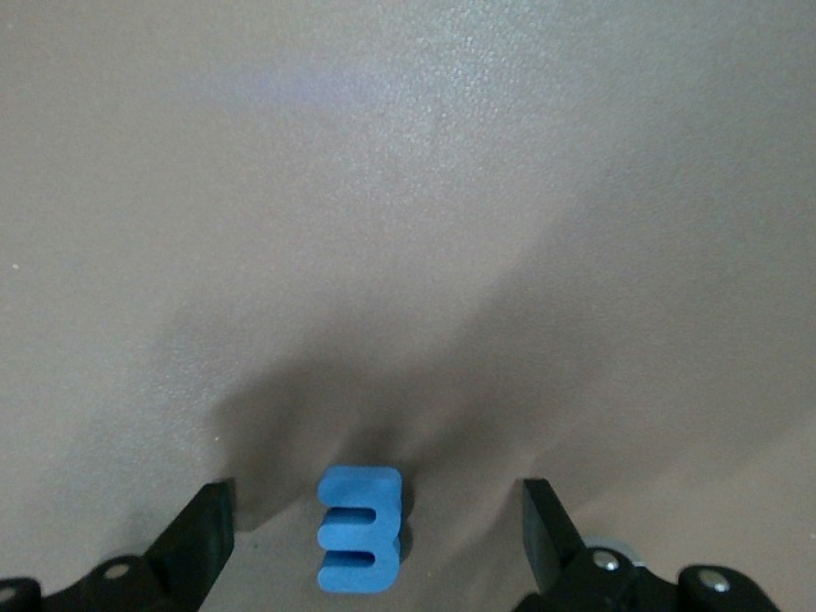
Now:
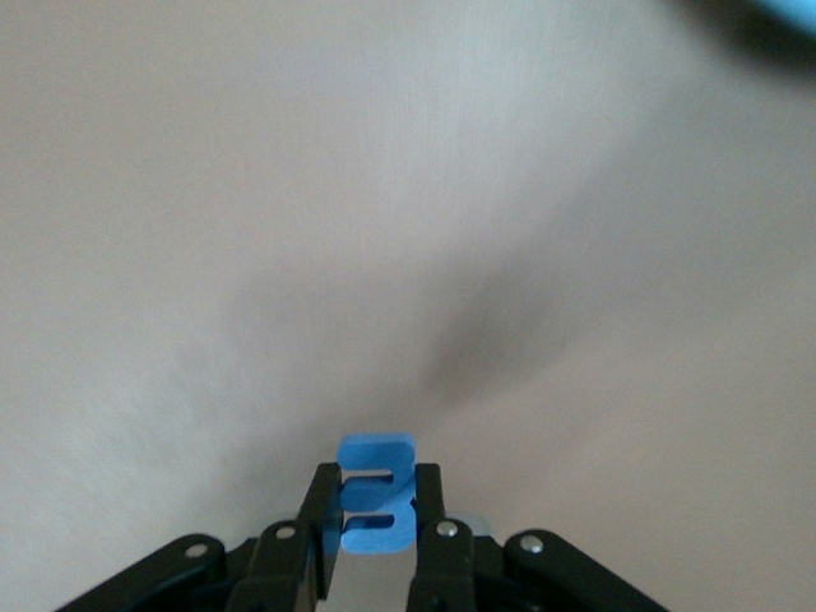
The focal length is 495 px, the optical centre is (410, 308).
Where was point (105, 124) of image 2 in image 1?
out of view
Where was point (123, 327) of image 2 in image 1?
out of view
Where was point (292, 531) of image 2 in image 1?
on the gripper
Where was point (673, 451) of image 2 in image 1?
[728, 110]
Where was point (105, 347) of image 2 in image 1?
out of view
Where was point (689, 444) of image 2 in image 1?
[753, 94]
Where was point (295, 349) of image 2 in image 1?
out of view
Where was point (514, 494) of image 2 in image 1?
[474, 205]
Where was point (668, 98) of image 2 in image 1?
out of view
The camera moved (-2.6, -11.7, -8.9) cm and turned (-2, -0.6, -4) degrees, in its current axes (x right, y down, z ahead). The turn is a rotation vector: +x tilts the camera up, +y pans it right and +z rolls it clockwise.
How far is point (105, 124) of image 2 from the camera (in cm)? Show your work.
Match in image 1: out of view, so can't triangulate
Depth by eye: about 20.0 cm
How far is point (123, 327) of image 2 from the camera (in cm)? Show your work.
Match in image 1: out of view, so can't triangulate
Depth by eye: about 21.4 cm
